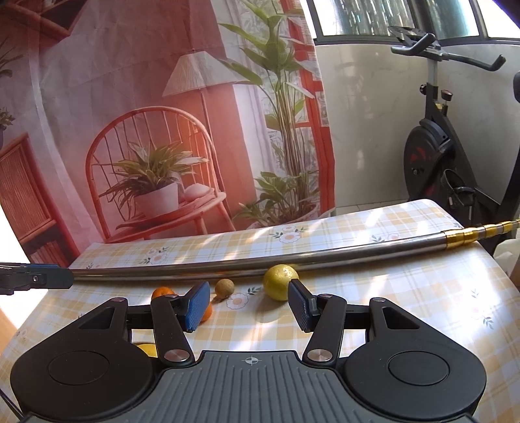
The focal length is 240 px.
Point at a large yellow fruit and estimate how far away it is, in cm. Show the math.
Position in the image: (277, 278)
Edge pixels: (270, 296), (288, 265)
Size in pixels = sqrt((288 - 270)**2 + (296 - 265)**2) = 36 px
Actual size ~ 4.6 cm
Depth = focal length * actual size / size in pixels = 240 * 4.6 / 36 = 30.7 cm
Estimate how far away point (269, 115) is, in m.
0.77
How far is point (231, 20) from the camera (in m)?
0.57
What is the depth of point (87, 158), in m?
0.56
